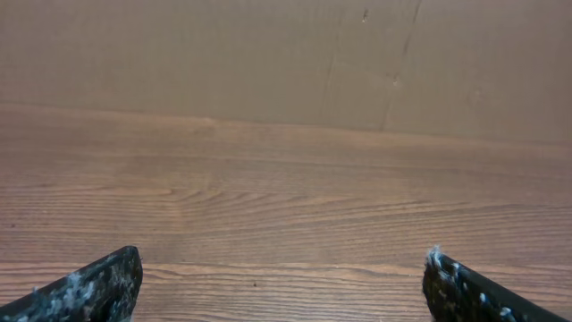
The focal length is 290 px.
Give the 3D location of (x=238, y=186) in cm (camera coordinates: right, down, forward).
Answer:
(-6.8, 3.5, 40.9)

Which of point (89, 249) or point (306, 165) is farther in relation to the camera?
point (306, 165)

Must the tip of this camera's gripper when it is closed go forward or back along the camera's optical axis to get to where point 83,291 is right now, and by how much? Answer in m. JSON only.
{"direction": "back", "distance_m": 0.027}

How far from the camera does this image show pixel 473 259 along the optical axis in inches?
13.32

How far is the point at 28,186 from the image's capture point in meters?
0.356

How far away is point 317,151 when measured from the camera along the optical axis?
526 millimetres

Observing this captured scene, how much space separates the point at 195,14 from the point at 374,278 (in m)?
0.499

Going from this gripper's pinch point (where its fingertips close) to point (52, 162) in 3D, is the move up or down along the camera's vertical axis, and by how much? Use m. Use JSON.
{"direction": "up", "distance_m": 0.033}

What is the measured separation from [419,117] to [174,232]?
1.848ft

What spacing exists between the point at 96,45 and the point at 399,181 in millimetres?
575

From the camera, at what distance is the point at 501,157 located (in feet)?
1.966

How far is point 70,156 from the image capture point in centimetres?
42.1

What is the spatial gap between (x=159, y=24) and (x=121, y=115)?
0.187 m

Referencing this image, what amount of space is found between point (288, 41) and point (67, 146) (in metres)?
0.409

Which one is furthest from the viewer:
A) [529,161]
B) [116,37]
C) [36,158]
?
[529,161]

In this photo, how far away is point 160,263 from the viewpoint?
285 mm

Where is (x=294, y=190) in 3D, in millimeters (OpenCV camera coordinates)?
(11, 40, 416)

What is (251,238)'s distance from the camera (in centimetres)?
32.8

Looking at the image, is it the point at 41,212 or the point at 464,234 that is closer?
the point at 41,212

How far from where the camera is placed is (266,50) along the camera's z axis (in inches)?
21.53

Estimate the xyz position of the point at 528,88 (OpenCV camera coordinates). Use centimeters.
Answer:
(54.0, -16.4, 64.1)

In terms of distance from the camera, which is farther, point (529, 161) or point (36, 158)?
point (529, 161)

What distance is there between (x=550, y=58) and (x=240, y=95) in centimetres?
65.8

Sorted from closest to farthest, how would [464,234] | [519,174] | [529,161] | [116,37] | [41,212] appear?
[41,212]
[464,234]
[116,37]
[519,174]
[529,161]

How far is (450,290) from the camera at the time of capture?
0.081 metres

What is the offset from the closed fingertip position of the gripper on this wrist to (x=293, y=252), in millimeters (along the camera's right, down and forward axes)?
(8, 66, 222)

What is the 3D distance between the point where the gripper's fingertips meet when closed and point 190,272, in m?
0.219
